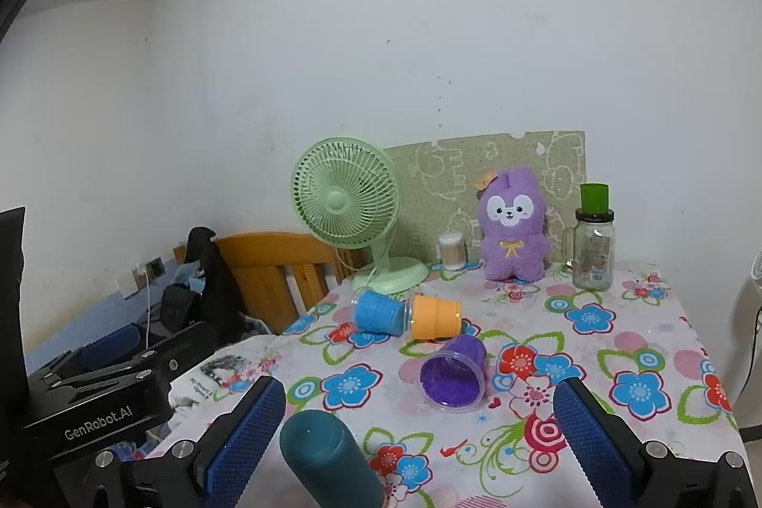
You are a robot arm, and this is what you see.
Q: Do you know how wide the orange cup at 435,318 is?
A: about 7 centimeters
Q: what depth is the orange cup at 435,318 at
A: about 46 centimeters
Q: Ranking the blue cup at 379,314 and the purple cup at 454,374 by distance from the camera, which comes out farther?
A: the blue cup
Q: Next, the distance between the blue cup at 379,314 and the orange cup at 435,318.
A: about 9 centimeters
